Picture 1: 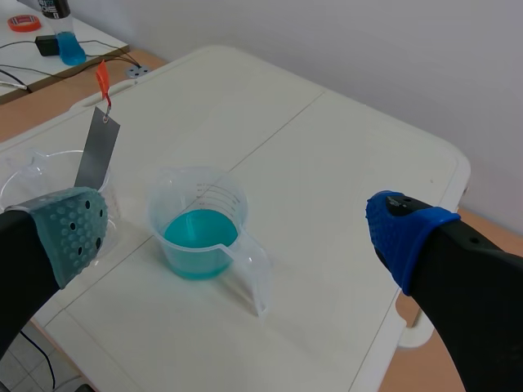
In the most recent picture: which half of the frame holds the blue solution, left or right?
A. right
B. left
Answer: B
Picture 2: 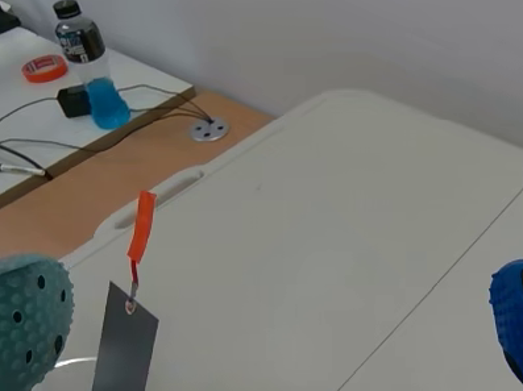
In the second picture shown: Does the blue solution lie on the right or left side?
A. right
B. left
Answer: B
